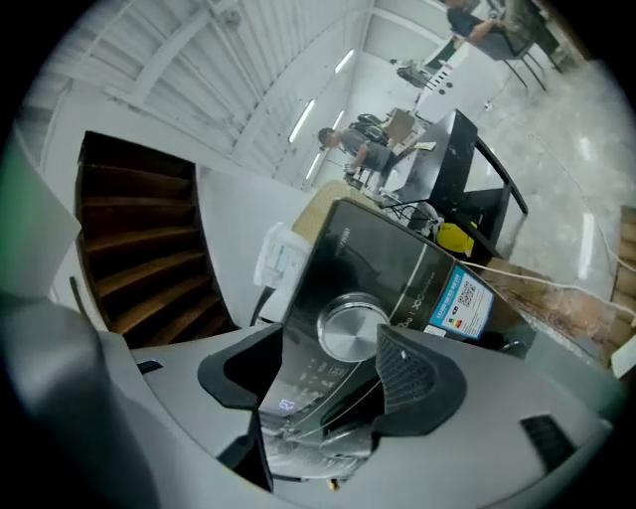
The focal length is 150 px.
Along the camera's viewing axis, the point at (391, 300) is 0.129m out.
Along the camera's viewing axis, the dial at (350, 329) is 0.117m out.
Along the camera's viewing axis, the point at (292, 336) is 0.137m out.
